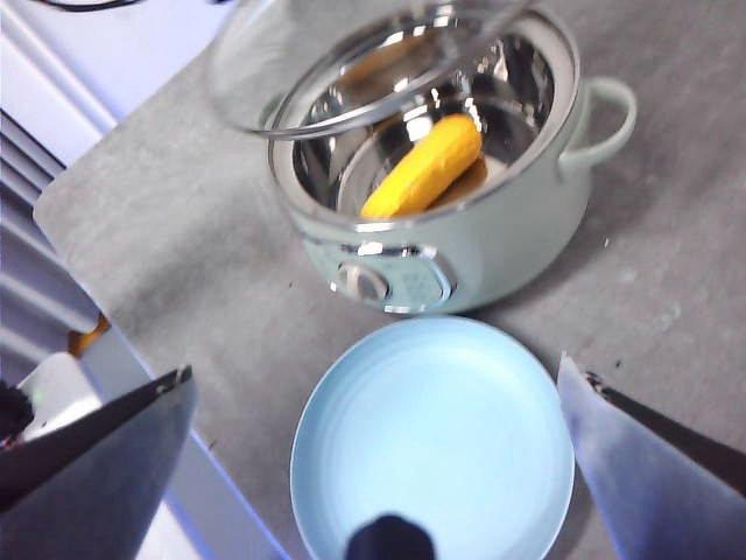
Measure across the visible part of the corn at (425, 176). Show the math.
Physical size ≈ 4.0 cm
Endpoints: (406, 157), (441, 192)
Apparent size = √((441 − 406)² + (192 − 157)²) = 49 px
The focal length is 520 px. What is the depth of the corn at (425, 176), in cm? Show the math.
Distance from the camera = focal length × physical size ÷ apparent size = 520 × 4.0 ÷ 49 = 42.4 cm
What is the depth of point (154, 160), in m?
0.718
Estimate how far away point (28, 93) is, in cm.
123.4
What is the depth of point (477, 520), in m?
0.346
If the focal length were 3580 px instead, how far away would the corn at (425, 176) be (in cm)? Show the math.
Distance from the camera = focal length × physical size ÷ apparent size = 3580 × 4.0 ÷ 49 = 292.2 cm
